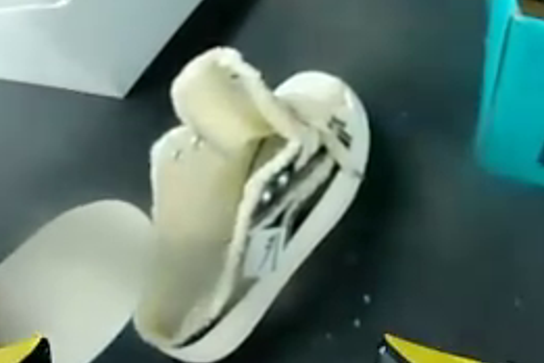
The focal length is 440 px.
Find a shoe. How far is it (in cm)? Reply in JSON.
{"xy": [259, 174], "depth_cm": 25.9}
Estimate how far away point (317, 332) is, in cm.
29.5
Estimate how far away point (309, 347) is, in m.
0.291
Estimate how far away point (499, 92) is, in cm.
25.0
